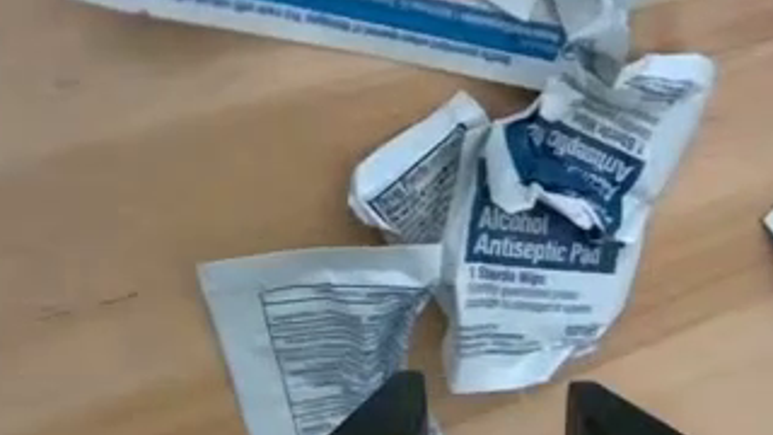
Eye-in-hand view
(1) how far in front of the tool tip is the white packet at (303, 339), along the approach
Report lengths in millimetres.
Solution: Roughly 37 mm ahead of the tips.
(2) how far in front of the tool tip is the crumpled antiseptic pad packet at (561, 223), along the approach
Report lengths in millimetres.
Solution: Roughly 53 mm ahead of the tips.
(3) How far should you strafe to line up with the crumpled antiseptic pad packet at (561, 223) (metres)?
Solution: It comes to 0.015 m right.
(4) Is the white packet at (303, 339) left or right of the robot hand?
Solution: I'm going with left.
